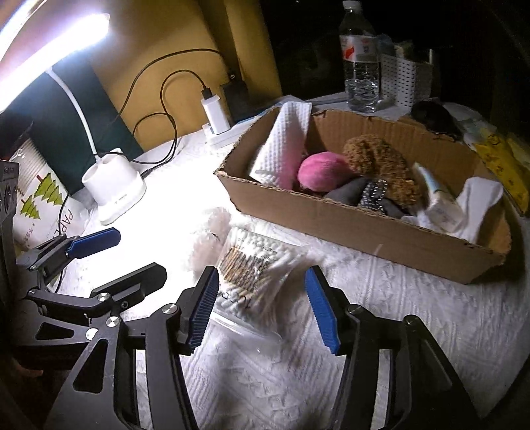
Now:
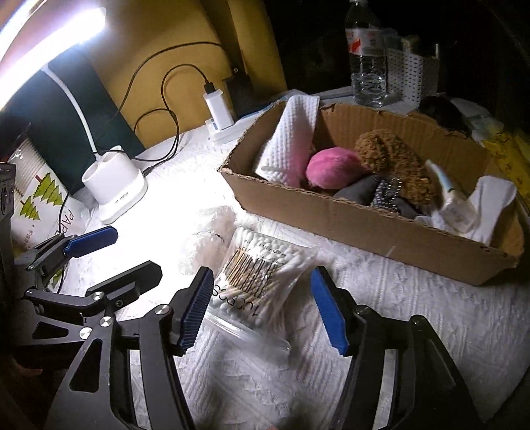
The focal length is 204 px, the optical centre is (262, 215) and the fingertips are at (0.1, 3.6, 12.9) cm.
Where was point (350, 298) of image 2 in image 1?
[344, 297]
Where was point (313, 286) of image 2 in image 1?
[308, 285]
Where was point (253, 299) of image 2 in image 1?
[246, 293]
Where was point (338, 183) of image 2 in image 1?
[327, 185]
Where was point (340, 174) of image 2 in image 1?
[329, 177]
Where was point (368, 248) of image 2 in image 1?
[356, 247]
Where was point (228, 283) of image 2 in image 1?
[222, 278]
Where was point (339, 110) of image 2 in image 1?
[330, 116]
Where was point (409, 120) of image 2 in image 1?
[397, 125]
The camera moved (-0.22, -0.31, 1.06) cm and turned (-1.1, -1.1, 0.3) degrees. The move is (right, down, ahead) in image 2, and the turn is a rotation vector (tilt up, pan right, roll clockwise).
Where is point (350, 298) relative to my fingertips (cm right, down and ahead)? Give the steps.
In image 1: (344, 297)
Lens distortion: too large to triangulate
Depth ≈ 8.6 cm
Right of the camera ≈ 4.3 cm
Down from the camera ≈ 4.0 cm
From the fingertips = (right, down, depth) - fingertips = (4.3, 4.0, 8.6) - (0.1, 3.6, 12.9) = (4.2, 0.4, -4.3) cm
Would the fingertips close on that exact spot? maybe
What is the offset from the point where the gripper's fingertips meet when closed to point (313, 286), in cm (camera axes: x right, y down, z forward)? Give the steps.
In image 1: (308, 285)
Lens distortion: too large to triangulate
Depth ≈ 11.5 cm
Right of the camera ≈ 3.1 cm
Down from the camera ≈ 4.2 cm
From the fingertips = (right, down, depth) - fingertips = (3.1, 4.2, 11.5) - (0.1, 3.6, 12.9) = (3.0, 0.6, -1.4) cm
Would the fingertips close on that exact spot? maybe
